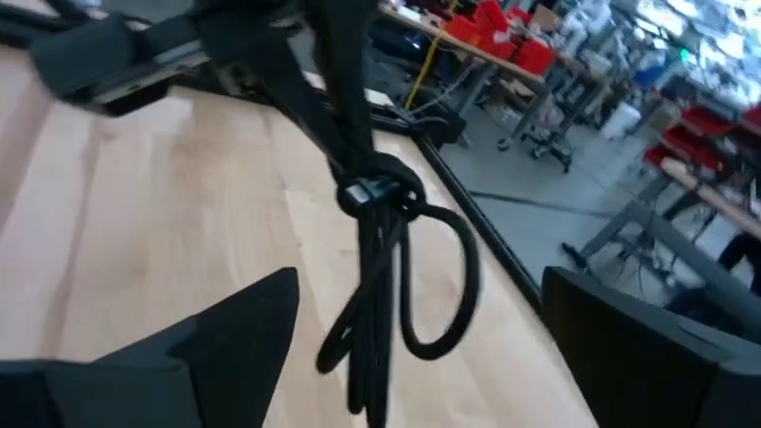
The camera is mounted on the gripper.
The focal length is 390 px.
**Question:** What planar move lines the claw up with the knot at column 378, row 182, no forward motion?
**Answer:** Along its own axes, the gripper should go toward the knot at column 378, row 182 by 0.4 in left and 0.5 in up.

**Question:** Would the gripper still be short of the knot at column 378, row 182 after advancing 3.4 in in the direction it points? (yes/no)
**Answer:** no

